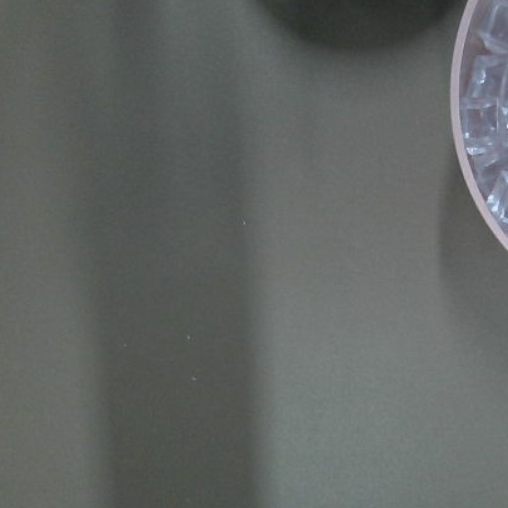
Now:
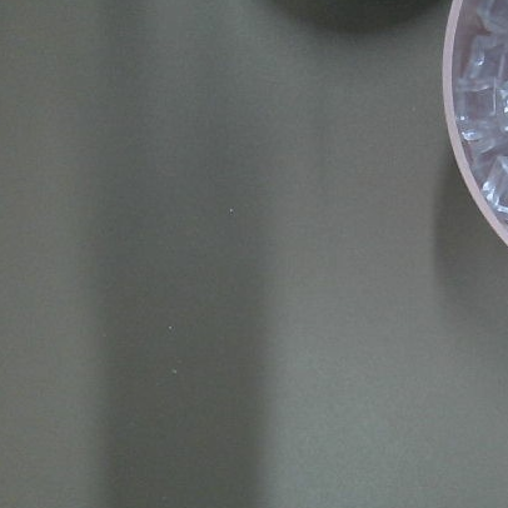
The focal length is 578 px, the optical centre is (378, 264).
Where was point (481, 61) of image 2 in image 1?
[482, 80]
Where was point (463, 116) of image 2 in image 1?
[467, 133]
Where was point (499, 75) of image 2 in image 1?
[501, 94]
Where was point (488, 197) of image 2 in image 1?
[493, 209]
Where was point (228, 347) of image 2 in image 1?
[244, 354]
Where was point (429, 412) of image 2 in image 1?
[438, 411]
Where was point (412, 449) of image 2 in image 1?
[422, 447]
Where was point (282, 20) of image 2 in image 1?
[289, 40]
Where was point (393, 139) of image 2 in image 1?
[398, 152]
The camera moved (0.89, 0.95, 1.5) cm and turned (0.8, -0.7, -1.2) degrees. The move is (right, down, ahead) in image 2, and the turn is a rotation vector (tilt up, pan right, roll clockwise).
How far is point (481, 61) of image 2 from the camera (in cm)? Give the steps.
Match in image 1: (482, 80)
Lens distortion: small
Corrected for the turn = (482, 80) rotated by (-0.8, 0.7, 1.2) degrees = (493, 91)
Shift in y = 91 - 61 = 30 px
Pixels from centre = 91 - 264 = -173 px
Depth = (focal length * move down - pixels from centre * move ahead) / shift = (578 * 0.95 - (-173) * 1.5) / 30 = (549.1 - (-259.5)) / 30 = 808.6 / 30 = 27.0 cm
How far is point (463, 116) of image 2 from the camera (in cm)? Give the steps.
Match in image 1: (467, 133)
Lens distortion: small
Corrected for the turn = (467, 133) rotated by (-0.8, 0.7, 1.2) degrees = (477, 143)
Shift in y = 143 - 116 = 27 px
Pixels from centre = 143 - 264 = -121 px
Depth = (focal length * move down - pixels from centre * move ahead) / shift = (578 * 0.95 - (-121) * 1.5) / 27 = (549.1 - (-181.5)) / 27 = 730.6 / 27 = 27.1 cm
